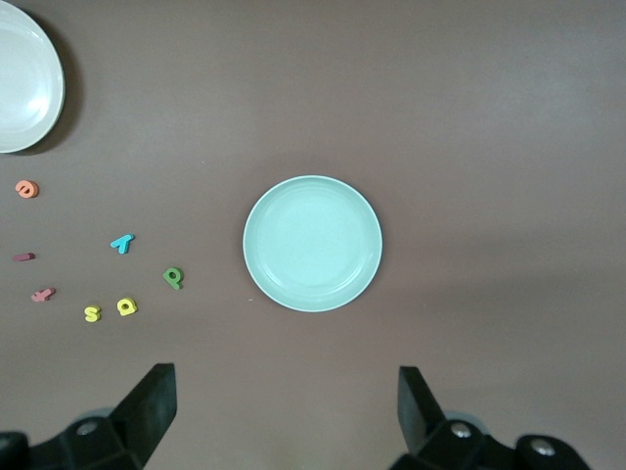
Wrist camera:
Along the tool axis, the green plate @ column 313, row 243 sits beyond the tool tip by 39.9 centimeters.
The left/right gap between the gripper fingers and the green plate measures 1.2 centimeters to the right.
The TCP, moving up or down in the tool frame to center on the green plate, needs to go 0.4 centimeters up.
